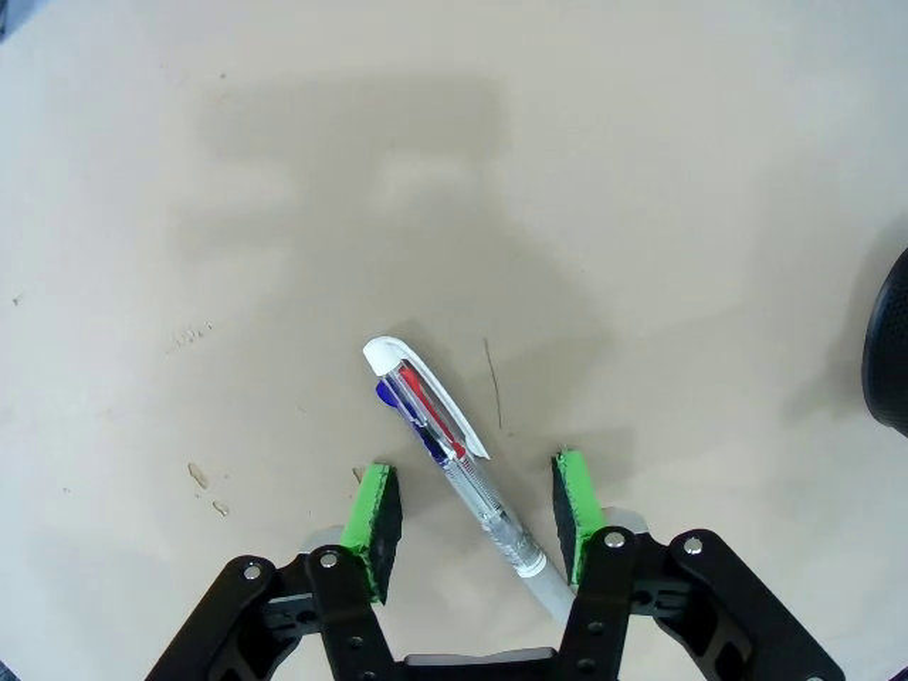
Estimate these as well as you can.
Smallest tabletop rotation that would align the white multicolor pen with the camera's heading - 28 deg
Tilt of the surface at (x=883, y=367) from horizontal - 79 deg
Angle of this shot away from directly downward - 18 deg
